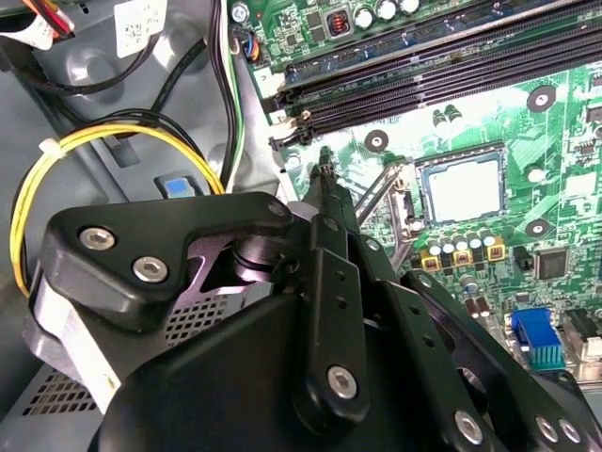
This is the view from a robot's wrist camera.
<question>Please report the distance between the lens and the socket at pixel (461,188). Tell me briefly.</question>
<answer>Looks like 190mm.</answer>
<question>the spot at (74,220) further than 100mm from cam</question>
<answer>No.</answer>
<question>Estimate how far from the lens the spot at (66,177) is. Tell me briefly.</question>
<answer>It's about 194mm away.</answer>
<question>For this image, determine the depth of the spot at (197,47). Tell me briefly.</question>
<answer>The camera is 174mm from the spot at (197,47).</answer>
